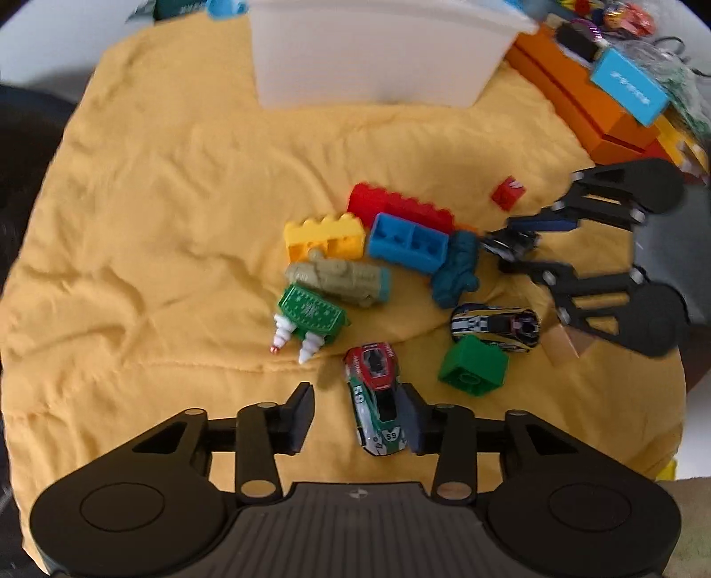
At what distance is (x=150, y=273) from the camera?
0.19 metres

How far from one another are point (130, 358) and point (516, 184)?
0.32 meters

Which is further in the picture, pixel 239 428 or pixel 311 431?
pixel 311 431

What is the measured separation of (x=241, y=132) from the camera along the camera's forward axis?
242 mm

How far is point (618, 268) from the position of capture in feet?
0.83

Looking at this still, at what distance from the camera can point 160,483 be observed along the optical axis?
0.06 metres

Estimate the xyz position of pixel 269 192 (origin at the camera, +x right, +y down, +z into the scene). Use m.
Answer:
(-0.064, -0.091, 0.227)

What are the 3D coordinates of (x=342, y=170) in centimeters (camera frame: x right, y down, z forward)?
(-1.0, -11.4, 24.4)

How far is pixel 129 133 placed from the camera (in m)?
0.23

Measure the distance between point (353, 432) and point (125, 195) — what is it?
24.9 cm

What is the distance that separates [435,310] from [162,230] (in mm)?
199

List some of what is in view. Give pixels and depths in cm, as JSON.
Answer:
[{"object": "yellow block", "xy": [325, 236], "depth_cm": 19.9}, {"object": "white bin", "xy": [378, 54], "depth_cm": 22.3}, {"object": "striped car", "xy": [496, 327], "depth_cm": 19.6}, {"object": "green block", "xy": [473, 365], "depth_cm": 17.4}, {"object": "yellow blanket", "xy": [156, 222], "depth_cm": 20.6}, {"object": "red block", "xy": [396, 209], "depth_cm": 21.3}]

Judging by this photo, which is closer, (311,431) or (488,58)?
(311,431)

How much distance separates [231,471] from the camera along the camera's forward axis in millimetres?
158

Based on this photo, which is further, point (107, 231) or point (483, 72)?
point (483, 72)

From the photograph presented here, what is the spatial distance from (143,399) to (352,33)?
30.7cm

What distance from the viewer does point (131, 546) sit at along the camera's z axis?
37 mm

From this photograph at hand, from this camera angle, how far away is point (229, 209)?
0.22m
